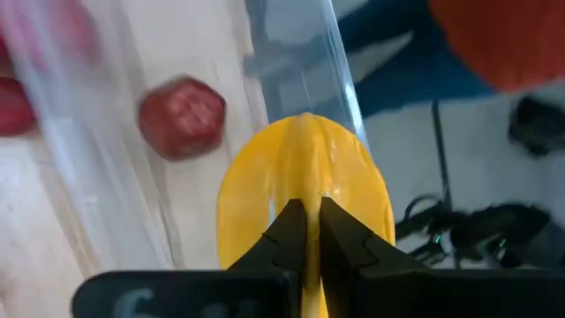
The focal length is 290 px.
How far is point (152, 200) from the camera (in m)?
0.30
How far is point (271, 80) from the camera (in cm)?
36.4
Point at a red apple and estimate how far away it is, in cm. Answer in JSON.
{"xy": [16, 110], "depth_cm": 21.8}
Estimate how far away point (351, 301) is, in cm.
6.2
